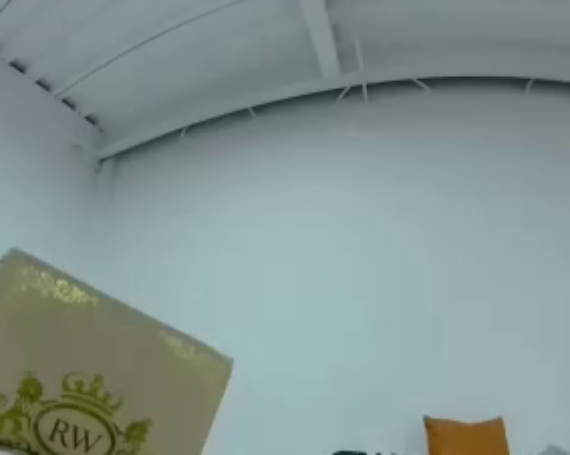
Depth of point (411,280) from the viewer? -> 1.40 m
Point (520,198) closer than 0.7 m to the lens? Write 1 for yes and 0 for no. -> 0
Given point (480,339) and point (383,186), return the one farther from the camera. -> point (383,186)
